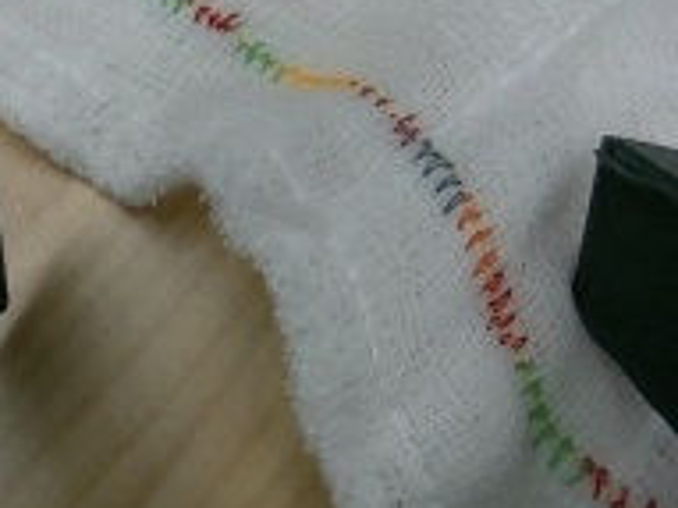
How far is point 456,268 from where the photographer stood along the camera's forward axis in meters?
0.098

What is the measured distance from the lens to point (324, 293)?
0.095m

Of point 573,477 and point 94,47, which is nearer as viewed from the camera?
point 573,477

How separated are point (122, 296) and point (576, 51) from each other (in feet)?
0.252

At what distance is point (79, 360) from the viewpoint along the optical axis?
101 mm

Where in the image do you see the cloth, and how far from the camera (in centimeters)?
[583, 83], 11.2 centimeters

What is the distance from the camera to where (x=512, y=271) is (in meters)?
0.099

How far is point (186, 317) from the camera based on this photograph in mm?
104

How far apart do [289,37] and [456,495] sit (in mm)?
70

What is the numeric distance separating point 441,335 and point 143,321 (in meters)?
0.039

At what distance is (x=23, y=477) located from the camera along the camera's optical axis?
9.6 cm

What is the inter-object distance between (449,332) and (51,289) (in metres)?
0.054

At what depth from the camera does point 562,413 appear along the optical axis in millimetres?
95

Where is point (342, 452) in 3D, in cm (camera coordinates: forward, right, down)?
(8.8, 0.0, 2.2)

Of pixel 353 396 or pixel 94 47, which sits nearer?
pixel 353 396

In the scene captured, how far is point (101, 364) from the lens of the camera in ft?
0.331

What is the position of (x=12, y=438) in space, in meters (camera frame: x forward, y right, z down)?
(0.097, -0.043, 0.024)
